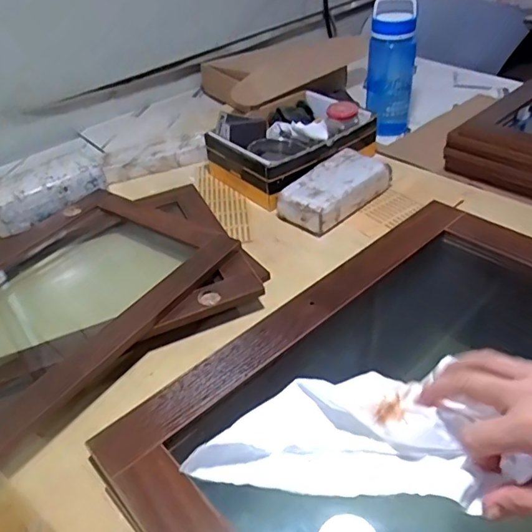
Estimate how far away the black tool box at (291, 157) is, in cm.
104.1
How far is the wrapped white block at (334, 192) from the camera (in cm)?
94.6
